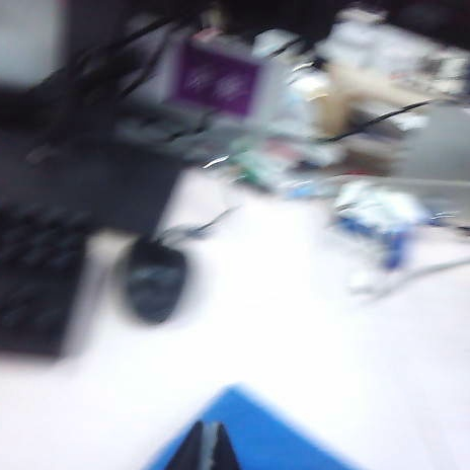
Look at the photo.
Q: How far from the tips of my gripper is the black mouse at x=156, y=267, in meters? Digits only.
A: 0.299
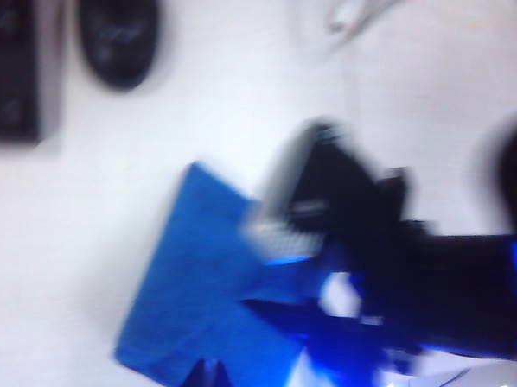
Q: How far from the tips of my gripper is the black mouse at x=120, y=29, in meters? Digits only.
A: 0.264
